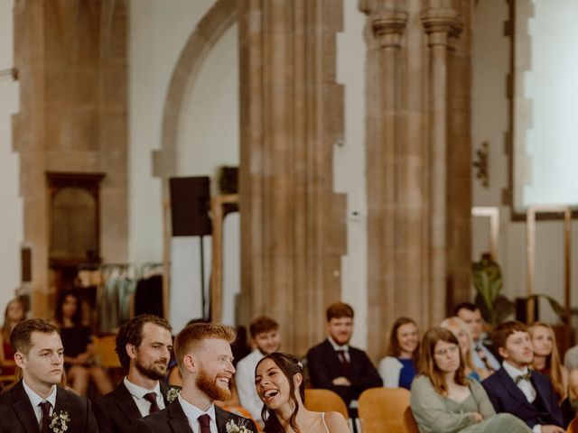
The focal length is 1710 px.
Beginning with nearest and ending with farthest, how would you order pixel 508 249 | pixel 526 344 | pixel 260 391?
1. pixel 260 391
2. pixel 526 344
3. pixel 508 249

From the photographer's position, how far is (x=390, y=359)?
11.0 meters

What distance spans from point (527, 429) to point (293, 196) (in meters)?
5.81

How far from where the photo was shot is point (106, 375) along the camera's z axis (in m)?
15.0

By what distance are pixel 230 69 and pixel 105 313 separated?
4.67m

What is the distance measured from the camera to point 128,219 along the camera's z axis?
21090 millimetres

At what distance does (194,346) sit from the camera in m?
5.31

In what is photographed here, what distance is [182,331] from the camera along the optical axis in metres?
5.39

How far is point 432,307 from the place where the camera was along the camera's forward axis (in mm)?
12934

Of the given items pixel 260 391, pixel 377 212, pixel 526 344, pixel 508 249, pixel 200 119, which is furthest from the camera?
pixel 200 119

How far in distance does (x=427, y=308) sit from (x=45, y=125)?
859cm

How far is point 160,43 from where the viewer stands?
21.6m

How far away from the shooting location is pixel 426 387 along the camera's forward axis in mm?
8426

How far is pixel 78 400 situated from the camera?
6.06 metres

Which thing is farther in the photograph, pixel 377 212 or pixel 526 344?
pixel 377 212

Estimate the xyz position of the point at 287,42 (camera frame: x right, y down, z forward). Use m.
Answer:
(-0.01, -1.33, 13.11)

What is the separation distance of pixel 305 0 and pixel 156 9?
868 centimetres

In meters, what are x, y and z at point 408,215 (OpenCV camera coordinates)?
(0.90, -0.01, 12.92)

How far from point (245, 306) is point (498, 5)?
6.80 m

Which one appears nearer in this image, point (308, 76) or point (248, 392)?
point (248, 392)

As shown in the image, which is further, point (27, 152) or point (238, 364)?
point (27, 152)

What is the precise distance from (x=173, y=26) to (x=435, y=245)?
375 inches

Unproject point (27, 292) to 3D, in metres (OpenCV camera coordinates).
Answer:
(-3.08, 0.90, 20.16)
